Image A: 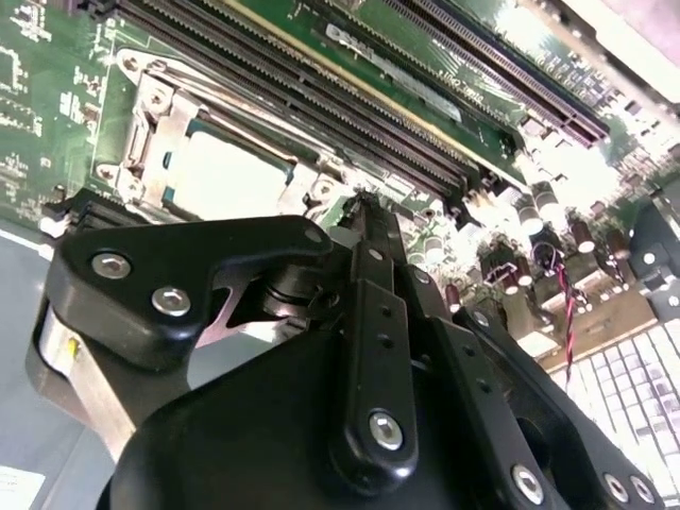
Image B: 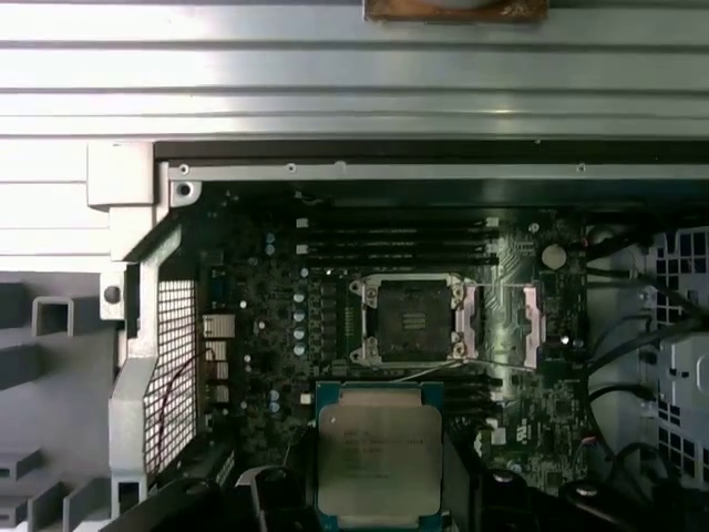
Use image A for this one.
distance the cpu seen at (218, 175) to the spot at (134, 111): 3.7 cm.
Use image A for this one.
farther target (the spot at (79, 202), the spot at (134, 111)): The spot at (79, 202).
